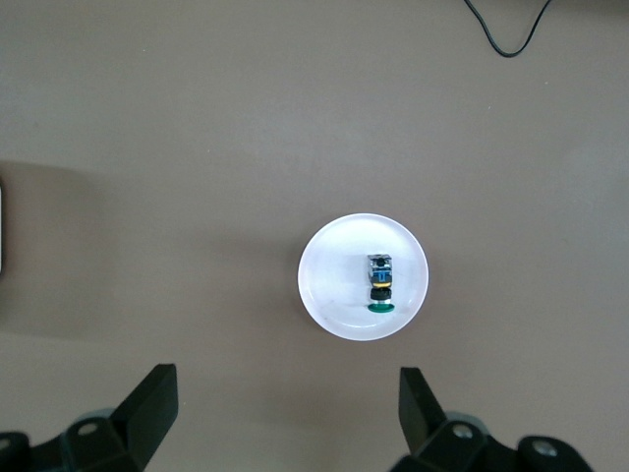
Prompt: What's the length of the vector from the surface at (144, 272) to the surface at (430, 202) in centimetres? Format: JSON
Response: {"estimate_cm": 43.2}

Prompt: Depth reading at the surface at (430, 202) in centimetres? Format: JSON
Response: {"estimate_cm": 54.5}

Prompt: Looking at this photo, what's the depth of the surface at (249, 280) in centimetres? Format: JSON
Response: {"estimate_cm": 56.2}

Prompt: Guess how far the surface at (293, 173) is from the lens. I need it in centimetres. Format: JSON
Response: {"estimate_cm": 54.3}

